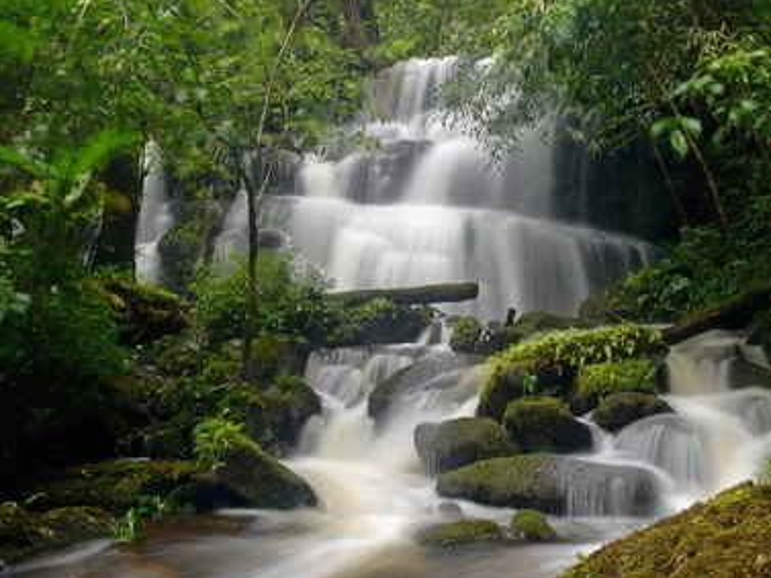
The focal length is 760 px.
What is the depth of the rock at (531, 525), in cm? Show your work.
Endpoints: (510, 530), (555, 530)
True size ≈ 34.8 cm
Size in the image = 555 − 510 = 45 px
Distance from the camera = focal length × true size ÷ size in the image = 760 × 34.8 ÷ 45 = 587.7 cm
